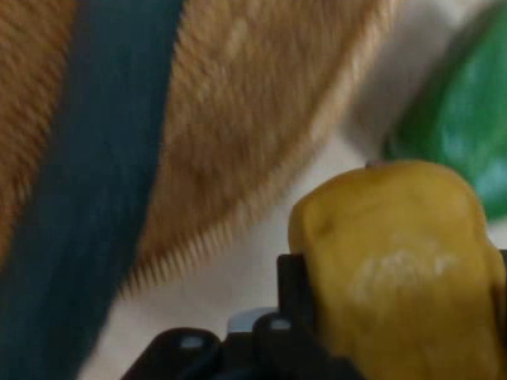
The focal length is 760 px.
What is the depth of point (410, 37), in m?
0.34
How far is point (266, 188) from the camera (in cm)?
24.6
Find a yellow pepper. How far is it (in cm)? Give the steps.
Location: (407, 280)
Opposite edges: (314, 293), (506, 281)
Span in the image = √((506 - 314)² + (293 - 281)²) = 192 px
True span ≈ 4.3 cm
Depth = focal length × true span / span in the image = 760 × 4.3 / 192 = 17.0 cm
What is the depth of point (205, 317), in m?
0.32
